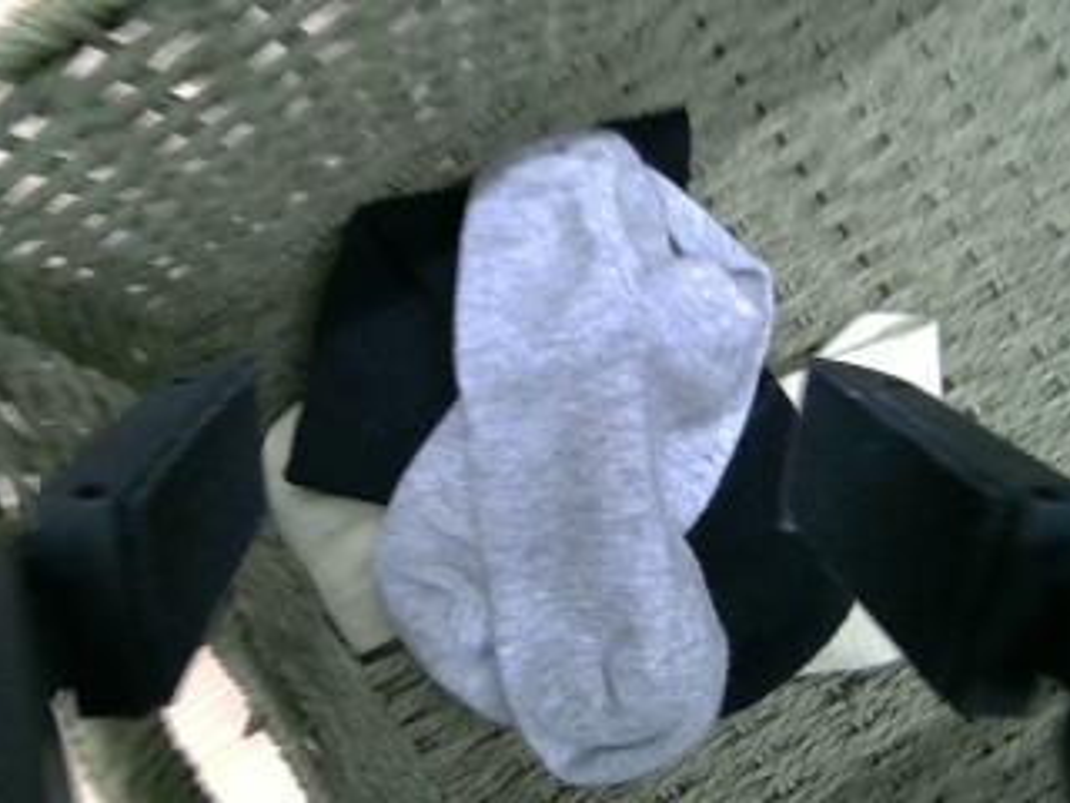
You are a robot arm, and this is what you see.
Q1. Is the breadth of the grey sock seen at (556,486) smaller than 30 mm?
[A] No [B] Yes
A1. [A]

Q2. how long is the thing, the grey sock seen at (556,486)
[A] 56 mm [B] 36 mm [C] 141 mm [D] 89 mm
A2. [C]

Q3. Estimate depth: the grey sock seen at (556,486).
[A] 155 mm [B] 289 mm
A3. [A]

